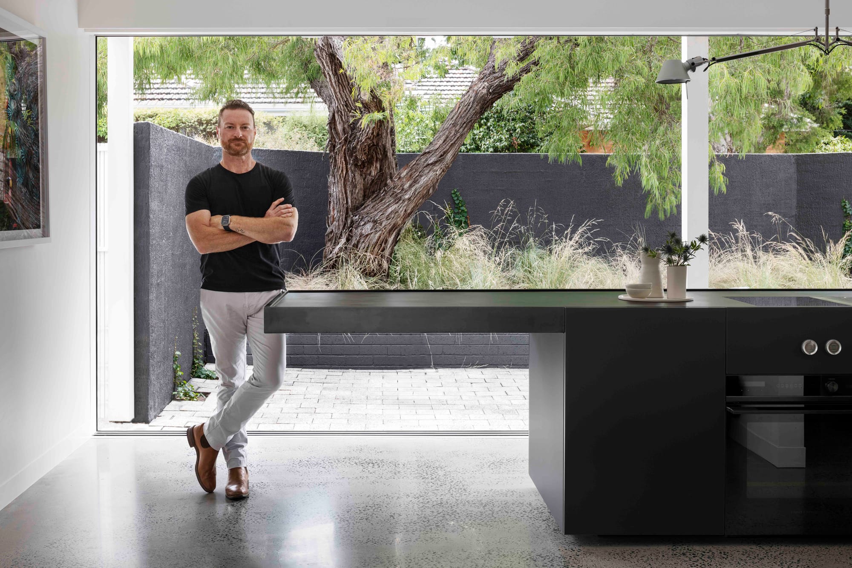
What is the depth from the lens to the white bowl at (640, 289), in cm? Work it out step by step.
Edges: (625, 290), (651, 290)
Real size across the view ≈ 9.2 cm
Apparent size = 651 - 625 = 26 px
Focal length ≈ 800 px
Depth = focal length * real size / apparent size = 800 * 9.2 / 26 = 283.1 cm
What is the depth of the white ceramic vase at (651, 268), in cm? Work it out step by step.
Edges: (644, 231), (649, 297)
Real size across the view ≈ 25.0 cm
Apparent size = sqrt((649 - 644)^2 + (297 - 231)^2) = 66 px
Depth = focal length * real size / apparent size = 800 * 25.0 / 66 = 303.0 cm
